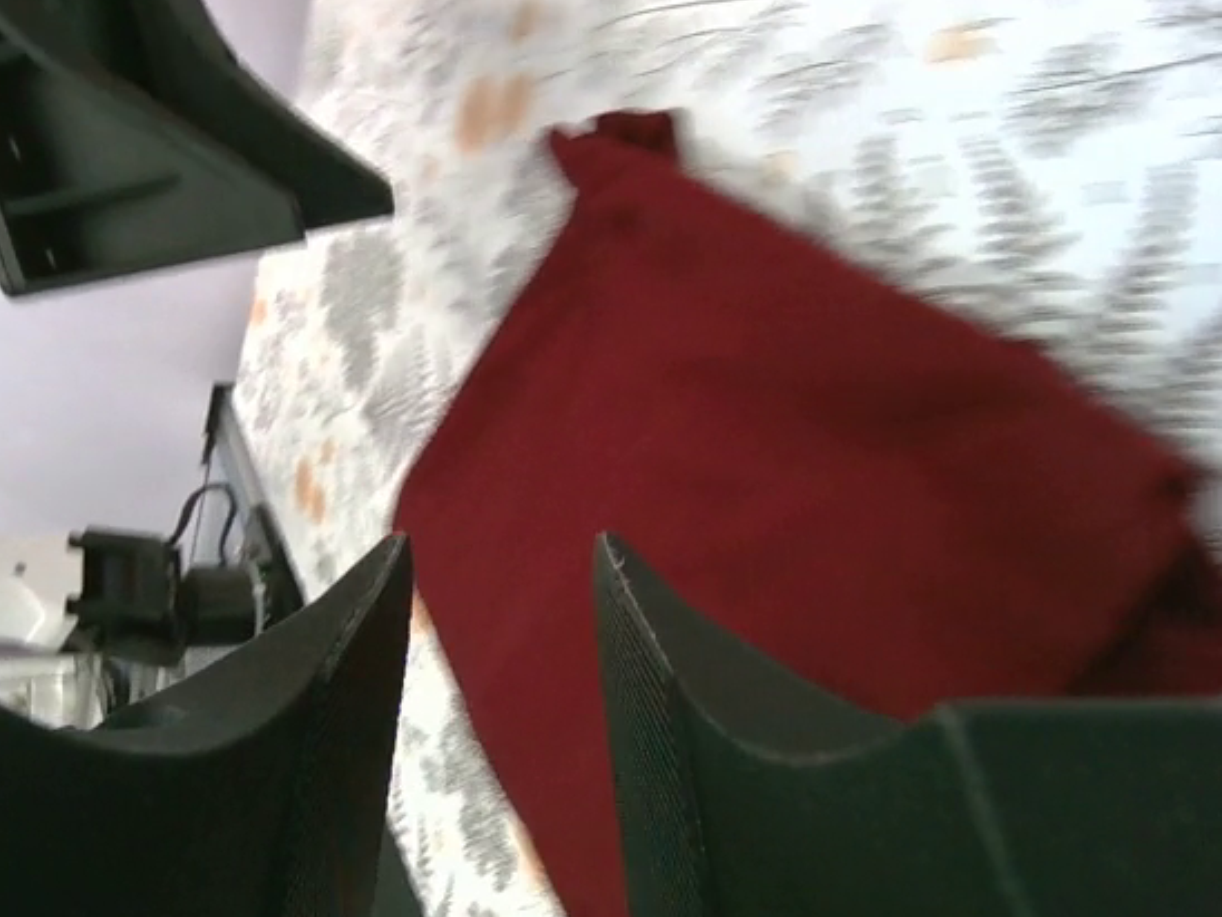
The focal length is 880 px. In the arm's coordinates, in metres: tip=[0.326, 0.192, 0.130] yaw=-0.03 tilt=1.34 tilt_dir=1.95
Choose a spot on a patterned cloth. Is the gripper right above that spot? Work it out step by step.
Patterned cloth: pixel (962, 83)
Spot straight below the gripper: (889, 576)
Gap right in the image ~ 0.027 m
Gap up in the image ~ 0.116 m
Image right, in the arm's axes = (cos(yaw), sin(yaw)) = (cos(-0.03), sin(-0.03)) = (1.000, -0.030)
Image up, in the arm's axes = (-sin(yaw), cos(yaw)) = (0.030, 1.000)
Move = gap right * image right + gap up * image up = 0.027 * (1.000, -0.030) + 0.116 * (0.030, 1.000) = (0.030, 0.115) m
Target = tip + move = (0.326, 0.192) + (0.030, 0.115) = (0.356, 0.307) m
Distance to move = sqrt(0.030**2 + 0.115**2) = 0.119 m
Lined up (within 0.02 m)? 0.119 >= 0.02, so no
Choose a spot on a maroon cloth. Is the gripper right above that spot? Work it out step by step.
Maroon cloth: pixel (861, 478)
Spot straight below the gripper: (889, 576)
Gap right in the image ~ -0.006 m
Gap up in the image ~ 0.024 m
Image right, in the arm's axes = (cos(yaw), sin(yaw)) = (cos(-0.03), sin(-0.03)) = (1.000, -0.030)
Image up, in the arm's axes = (-sin(yaw), cos(yaw)) = (0.030, 1.000)
Move = gap right * image right + gap up * image up = -0.006 * (1.000, -0.030) + 0.024 * (0.030, 1.000) = (-0.005, 0.024) m
Target = tip + move = (0.326, 0.192) + (-0.005, 0.024) = (0.321, 0.216) m
Distance to move = sqrt((-0.005)**2 + 0.024**2) = 0.025 m
Lined up (within 0.02 m)? 0.025 >= 0.02, so no
